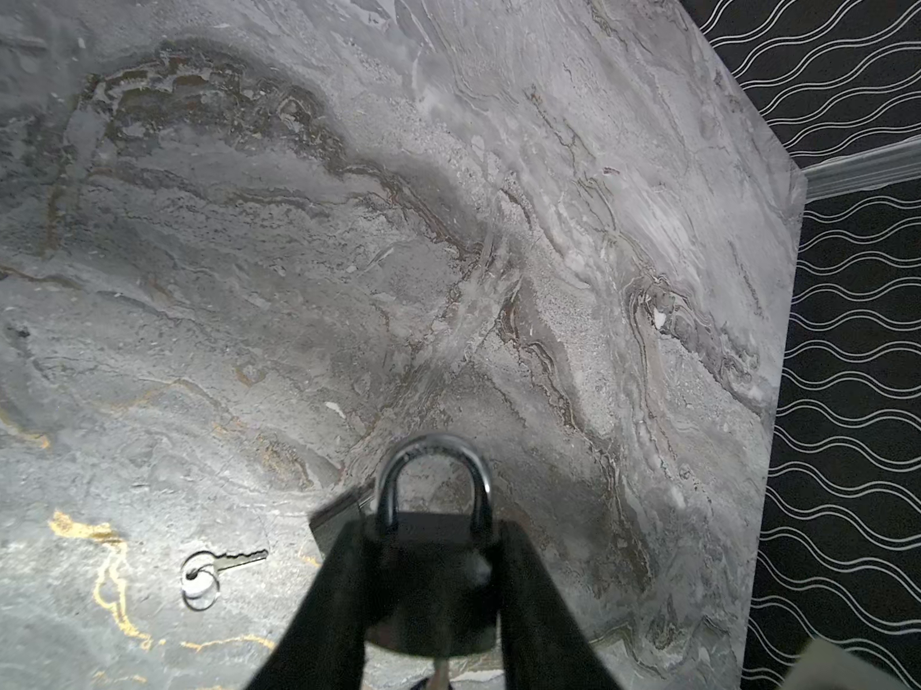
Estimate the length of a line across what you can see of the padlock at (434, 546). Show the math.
Actual size ~ 2.6 cm
Opposite edges: (376, 546), (497, 546)
Size in pixels = 497 - 376 = 121 px
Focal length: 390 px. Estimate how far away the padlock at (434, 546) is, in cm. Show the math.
Depth = focal length * actual size / size in pixels = 390 * 2.6 / 121 = 8.4 cm
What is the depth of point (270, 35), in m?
0.211
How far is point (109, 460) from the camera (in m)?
0.178
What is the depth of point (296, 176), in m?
0.218
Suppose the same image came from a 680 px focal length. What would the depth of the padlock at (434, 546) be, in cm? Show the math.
Depth = focal length * actual size / size in pixels = 680 * 2.6 / 121 = 14.6 cm
